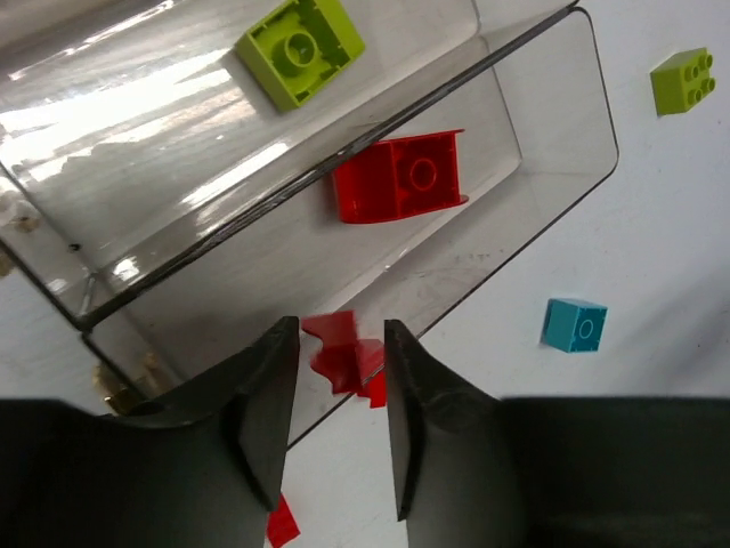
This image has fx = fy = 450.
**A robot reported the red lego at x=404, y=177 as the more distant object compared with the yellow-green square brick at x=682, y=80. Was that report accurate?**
no

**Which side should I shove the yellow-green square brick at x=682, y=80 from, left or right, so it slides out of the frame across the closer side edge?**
left

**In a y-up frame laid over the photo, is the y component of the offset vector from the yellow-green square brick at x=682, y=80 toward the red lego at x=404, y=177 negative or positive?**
negative

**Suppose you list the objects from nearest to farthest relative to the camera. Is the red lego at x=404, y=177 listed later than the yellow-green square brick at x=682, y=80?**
no

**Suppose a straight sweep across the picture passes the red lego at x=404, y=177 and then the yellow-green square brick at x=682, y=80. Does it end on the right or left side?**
right

